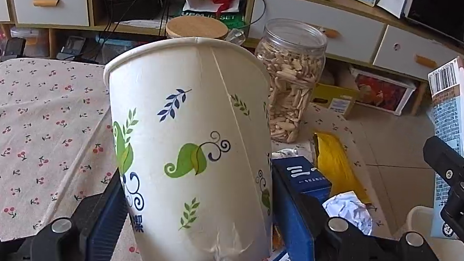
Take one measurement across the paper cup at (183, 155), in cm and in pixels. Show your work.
Physical span ≈ 5.8 cm
Endpoints: (118, 165), (270, 143)
Span in the image = √((270 − 118)² + (165 − 143)²) = 154 px
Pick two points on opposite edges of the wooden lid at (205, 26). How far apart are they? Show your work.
Physical span ≈ 8.3 cm
Endpoints: (166, 26), (227, 27)
Span in the image = √((227 − 166)² + (27 − 26)²) = 61 px
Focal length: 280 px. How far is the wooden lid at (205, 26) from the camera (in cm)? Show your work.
Distance = focal length × physical span / span in the image = 280 × 8.3 / 61 = 38.1 cm
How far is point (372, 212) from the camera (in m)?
0.297
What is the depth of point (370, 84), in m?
0.974
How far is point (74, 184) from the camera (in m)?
0.292
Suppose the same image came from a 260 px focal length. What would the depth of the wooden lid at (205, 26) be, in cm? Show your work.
Distance = focal length × physical span / span in the image = 260 × 8.3 / 61 = 35.4 cm
